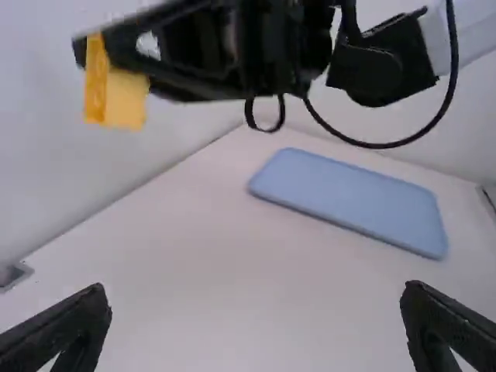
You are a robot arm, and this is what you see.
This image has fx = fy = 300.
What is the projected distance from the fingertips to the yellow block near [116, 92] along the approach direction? I'd say 8.6 cm.
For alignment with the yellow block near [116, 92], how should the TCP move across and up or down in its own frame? Move 6.9 cm left and 5.0 cm up.
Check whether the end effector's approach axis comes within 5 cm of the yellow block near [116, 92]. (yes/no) no
